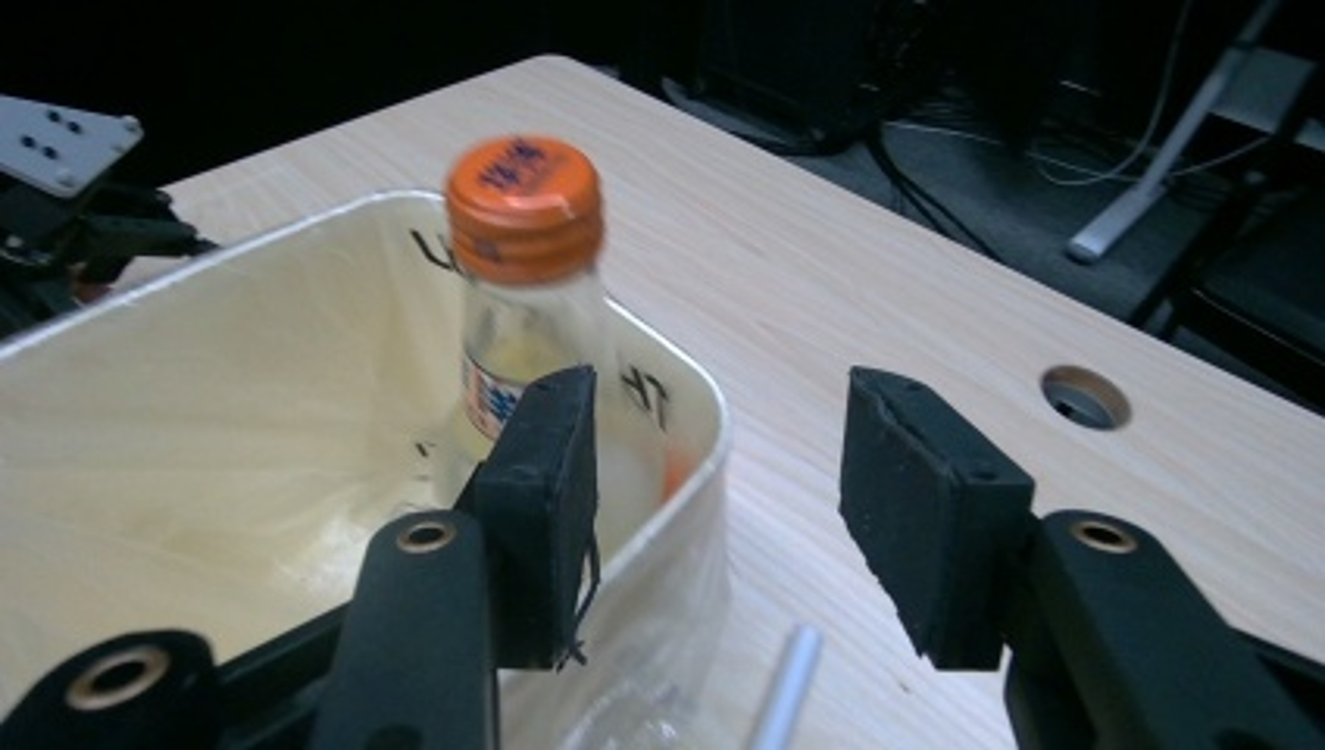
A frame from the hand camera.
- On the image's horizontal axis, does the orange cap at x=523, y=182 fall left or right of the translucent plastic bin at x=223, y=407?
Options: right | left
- right
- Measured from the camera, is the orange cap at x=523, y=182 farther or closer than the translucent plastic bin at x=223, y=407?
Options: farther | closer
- closer
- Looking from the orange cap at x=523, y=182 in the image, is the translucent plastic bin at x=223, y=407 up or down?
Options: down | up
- down
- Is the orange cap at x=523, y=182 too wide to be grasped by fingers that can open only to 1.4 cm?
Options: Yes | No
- Yes
